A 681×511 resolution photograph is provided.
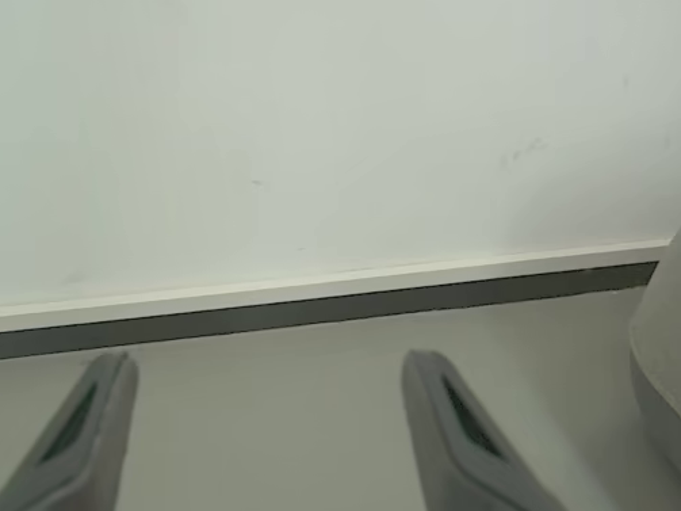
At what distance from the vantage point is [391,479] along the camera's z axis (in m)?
0.635

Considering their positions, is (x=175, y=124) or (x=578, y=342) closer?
(x=175, y=124)

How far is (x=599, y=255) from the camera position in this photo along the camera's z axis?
88.1 centimetres

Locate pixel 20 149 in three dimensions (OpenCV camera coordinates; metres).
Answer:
(-0.301, -0.101, 0.600)

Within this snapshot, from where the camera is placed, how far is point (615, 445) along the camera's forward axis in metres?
0.702

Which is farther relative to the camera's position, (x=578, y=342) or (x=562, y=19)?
(x=578, y=342)

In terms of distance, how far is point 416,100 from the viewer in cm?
69.3

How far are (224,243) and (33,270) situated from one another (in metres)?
0.207

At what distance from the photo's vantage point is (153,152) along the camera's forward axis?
0.641 meters

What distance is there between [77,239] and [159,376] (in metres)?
0.177

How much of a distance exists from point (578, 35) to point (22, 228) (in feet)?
1.928

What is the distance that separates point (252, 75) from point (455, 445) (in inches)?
22.93

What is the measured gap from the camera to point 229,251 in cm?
72.9

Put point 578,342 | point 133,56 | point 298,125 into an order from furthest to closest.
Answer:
point 578,342 → point 298,125 → point 133,56

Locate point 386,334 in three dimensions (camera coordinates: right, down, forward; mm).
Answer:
(54, 97, 817)

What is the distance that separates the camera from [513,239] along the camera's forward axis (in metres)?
0.837

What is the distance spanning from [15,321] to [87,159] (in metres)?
0.207

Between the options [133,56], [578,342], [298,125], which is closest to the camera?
[133,56]

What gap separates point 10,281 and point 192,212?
21.1cm

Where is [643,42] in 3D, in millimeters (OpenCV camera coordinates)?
(303, -213, 732)

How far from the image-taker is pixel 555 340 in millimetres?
832

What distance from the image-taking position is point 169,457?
0.629m

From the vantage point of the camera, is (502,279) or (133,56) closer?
(133,56)
